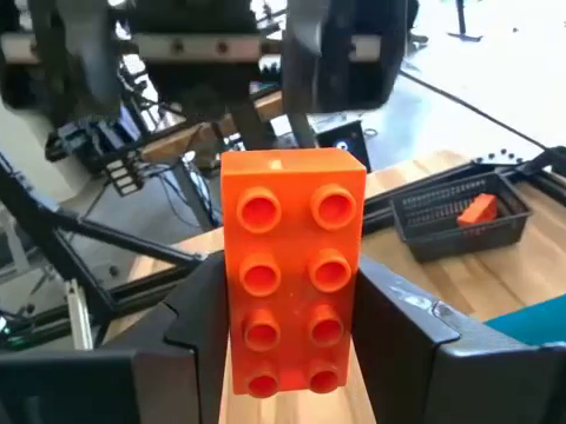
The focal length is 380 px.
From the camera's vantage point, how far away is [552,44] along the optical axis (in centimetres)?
342.2

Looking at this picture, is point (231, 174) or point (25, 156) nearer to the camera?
point (231, 174)

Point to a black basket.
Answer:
[498, 212]

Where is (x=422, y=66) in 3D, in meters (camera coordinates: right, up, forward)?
(1.482, 1.552, 4.169)

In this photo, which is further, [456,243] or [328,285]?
[456,243]

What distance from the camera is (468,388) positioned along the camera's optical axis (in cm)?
5.4

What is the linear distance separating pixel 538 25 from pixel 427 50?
40.66 inches

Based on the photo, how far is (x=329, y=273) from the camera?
9.2 centimetres

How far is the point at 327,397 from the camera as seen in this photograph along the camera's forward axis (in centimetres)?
41.9

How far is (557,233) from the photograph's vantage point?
504 millimetres

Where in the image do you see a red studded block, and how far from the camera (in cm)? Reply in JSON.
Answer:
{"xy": [293, 283], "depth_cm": 9.3}

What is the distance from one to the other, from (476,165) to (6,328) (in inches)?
35.22

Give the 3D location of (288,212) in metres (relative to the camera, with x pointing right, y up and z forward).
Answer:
(0.001, 0.000, 0.086)

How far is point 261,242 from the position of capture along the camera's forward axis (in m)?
0.088

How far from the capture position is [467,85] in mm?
3337

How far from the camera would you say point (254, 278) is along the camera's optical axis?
0.295 feet

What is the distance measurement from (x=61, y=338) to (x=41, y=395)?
2.569 ft

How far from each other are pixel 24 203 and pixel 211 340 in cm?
59.3

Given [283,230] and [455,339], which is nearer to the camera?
[455,339]
